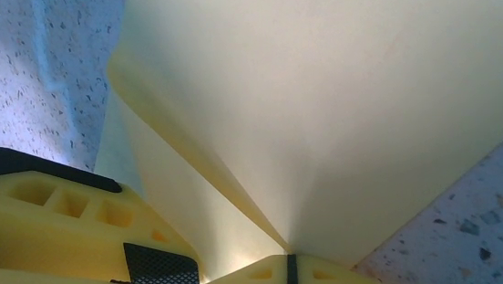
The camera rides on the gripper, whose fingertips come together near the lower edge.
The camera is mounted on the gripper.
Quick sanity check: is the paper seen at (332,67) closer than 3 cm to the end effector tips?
no
